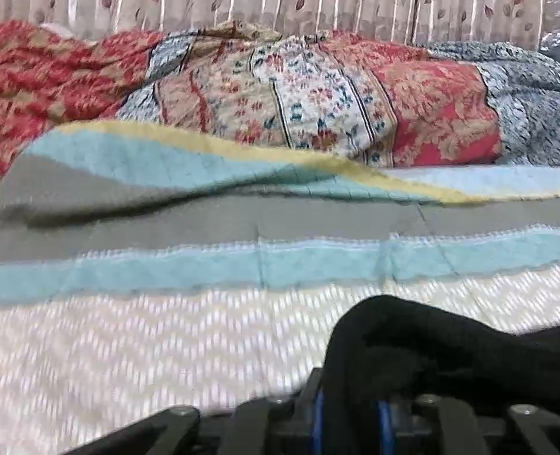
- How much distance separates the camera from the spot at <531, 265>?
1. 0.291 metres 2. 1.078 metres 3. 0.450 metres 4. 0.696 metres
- 3.
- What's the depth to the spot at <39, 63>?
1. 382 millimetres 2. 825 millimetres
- 2.
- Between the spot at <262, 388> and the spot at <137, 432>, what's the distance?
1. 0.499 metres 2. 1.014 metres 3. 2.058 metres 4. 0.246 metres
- 4.
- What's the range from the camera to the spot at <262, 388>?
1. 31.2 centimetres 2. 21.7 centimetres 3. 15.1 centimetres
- 1.
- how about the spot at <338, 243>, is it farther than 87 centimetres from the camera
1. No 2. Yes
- 1.
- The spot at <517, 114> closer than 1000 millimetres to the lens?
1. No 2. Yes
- 2.
